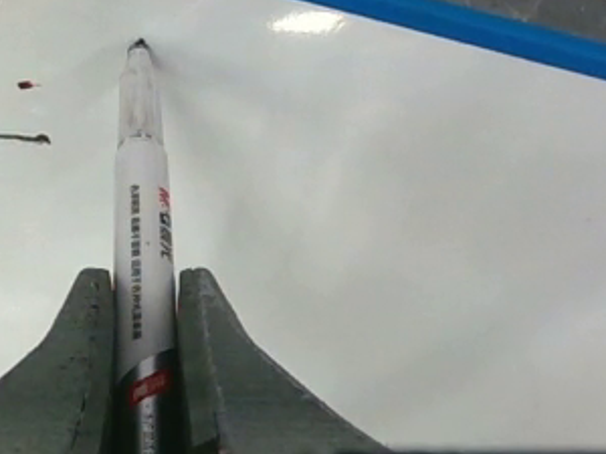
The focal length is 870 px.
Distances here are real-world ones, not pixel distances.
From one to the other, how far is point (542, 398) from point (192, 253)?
0.10 meters

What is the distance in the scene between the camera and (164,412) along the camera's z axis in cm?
9.4

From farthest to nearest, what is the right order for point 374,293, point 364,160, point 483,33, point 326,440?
1. point 374,293
2. point 364,160
3. point 483,33
4. point 326,440

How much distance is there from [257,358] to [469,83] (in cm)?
9.3

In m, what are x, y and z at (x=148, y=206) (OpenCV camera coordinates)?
(-0.026, -0.003, 0.144)

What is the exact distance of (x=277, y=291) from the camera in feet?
0.72

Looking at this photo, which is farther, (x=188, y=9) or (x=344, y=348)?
(x=344, y=348)

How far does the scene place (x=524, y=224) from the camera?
0.20 m

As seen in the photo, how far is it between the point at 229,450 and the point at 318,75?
4.58 inches

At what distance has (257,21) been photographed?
171mm

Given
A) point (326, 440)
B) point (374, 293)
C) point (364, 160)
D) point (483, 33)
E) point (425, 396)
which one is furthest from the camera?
point (425, 396)

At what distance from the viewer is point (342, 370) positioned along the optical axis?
238 mm

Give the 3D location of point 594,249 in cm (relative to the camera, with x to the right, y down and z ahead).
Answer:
(6.2, 0.4, 20.0)

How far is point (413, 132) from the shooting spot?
0.19 metres

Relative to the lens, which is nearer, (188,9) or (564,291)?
(188,9)

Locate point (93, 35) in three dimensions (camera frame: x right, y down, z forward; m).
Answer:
(-0.043, -0.040, 0.174)

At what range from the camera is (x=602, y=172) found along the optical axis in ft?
0.61

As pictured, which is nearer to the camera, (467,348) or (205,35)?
(205,35)

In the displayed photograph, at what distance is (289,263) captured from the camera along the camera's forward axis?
0.704 feet

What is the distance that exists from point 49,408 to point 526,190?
0.13 meters

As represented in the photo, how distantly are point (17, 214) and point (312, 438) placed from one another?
0.15 metres

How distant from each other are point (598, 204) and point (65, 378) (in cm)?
13.2

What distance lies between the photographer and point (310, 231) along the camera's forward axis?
0.681 feet
